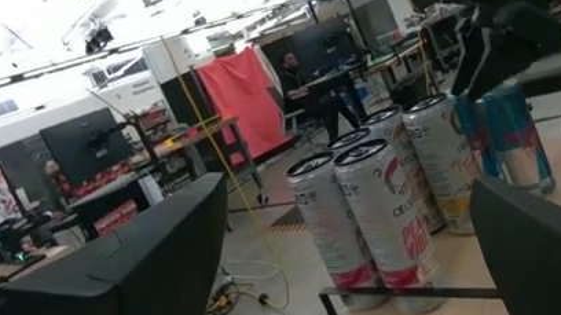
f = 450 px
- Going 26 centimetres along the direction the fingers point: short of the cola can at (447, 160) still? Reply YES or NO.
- YES.
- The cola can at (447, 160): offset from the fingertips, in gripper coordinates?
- Right by 13.8 centimetres, down by 15.3 centimetres and forward by 33.8 centimetres.
